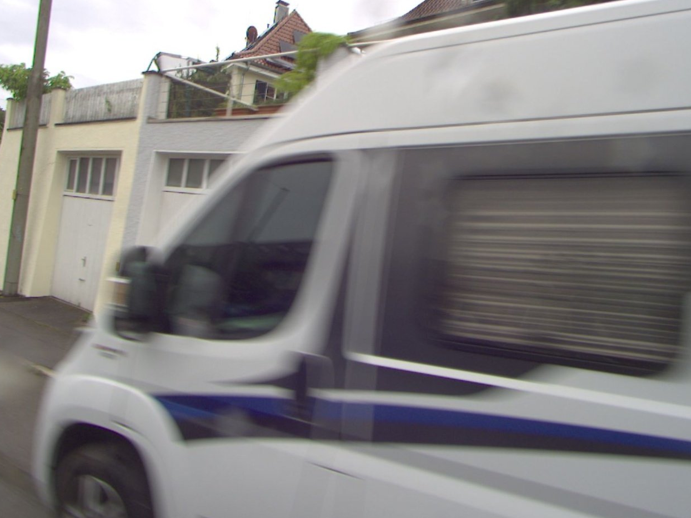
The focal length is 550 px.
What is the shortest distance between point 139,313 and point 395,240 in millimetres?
1113

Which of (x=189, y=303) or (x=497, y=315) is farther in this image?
(x=189, y=303)

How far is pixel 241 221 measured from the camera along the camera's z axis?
212 cm

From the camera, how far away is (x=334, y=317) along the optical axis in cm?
183

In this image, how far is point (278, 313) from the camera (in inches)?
81.6

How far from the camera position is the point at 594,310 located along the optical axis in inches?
59.7

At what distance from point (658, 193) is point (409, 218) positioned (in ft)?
2.22

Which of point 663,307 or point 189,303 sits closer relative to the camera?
point 663,307

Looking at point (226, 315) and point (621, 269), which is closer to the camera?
point (621, 269)

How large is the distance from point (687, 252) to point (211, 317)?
160 centimetres

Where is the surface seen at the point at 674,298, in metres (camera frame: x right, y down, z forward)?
(0.88, 0.10, 1.52)

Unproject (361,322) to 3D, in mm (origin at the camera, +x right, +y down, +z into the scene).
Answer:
(50, 199, 1764)

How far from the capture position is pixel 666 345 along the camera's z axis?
1.40 m

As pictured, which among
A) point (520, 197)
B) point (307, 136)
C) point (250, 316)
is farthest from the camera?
point (250, 316)

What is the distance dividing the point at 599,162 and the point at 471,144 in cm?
37

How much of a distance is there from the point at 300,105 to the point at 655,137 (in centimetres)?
119

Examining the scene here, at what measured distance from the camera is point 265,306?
2.06 meters

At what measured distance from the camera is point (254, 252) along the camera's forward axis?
2.88 m

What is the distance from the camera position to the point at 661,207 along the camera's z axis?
5.05ft

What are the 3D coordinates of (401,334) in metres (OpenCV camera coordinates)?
(0.17, 0.23, 1.71)

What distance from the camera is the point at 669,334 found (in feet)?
4.96

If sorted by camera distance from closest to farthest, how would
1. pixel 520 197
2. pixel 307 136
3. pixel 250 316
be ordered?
1. pixel 520 197
2. pixel 307 136
3. pixel 250 316

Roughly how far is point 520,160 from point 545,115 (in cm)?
17
